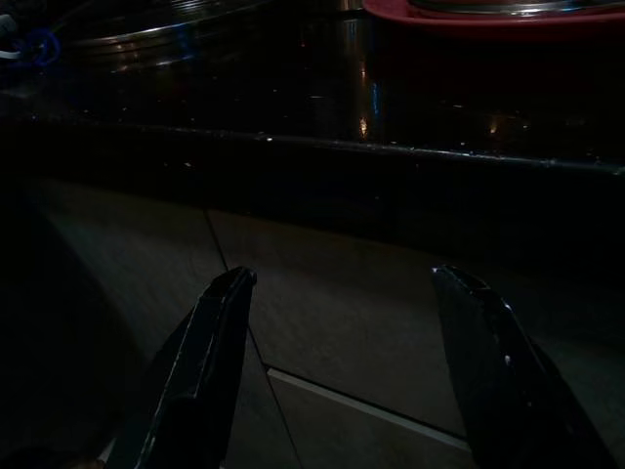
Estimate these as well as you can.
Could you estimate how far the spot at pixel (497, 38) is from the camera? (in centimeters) About 19.7 cm
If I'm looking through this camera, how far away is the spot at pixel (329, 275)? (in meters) About 0.238 m
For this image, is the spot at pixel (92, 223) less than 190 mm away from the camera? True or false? False
